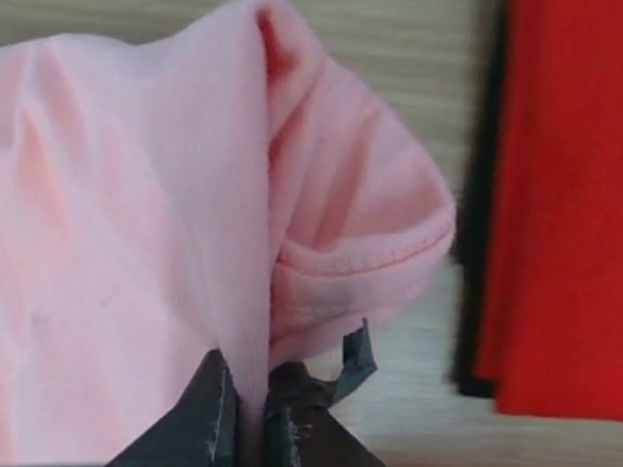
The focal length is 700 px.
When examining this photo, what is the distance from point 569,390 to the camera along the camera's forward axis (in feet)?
0.750

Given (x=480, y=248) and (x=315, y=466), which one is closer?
(x=315, y=466)

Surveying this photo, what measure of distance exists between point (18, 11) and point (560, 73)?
181mm

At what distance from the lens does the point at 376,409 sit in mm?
258

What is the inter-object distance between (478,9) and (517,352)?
0.119m

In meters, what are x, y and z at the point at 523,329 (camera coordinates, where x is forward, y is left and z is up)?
(0.227, -0.068, -0.031)

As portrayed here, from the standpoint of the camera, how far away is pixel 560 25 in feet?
0.712

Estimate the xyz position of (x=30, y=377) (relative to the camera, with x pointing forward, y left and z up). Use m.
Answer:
(0.221, 0.093, -0.048)

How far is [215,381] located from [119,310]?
0.092 meters

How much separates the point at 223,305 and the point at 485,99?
0.542ft

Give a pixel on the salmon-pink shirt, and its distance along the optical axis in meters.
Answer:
(2, 285), 0.222 meters

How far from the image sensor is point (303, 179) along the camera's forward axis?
14.4 centimetres

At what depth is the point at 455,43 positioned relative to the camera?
251mm

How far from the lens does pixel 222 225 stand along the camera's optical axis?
0.122 m

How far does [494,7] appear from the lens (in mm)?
251

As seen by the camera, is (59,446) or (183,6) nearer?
(59,446)

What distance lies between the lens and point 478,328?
0.847 ft

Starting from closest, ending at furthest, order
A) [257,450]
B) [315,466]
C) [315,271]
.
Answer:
[315,466] < [257,450] < [315,271]
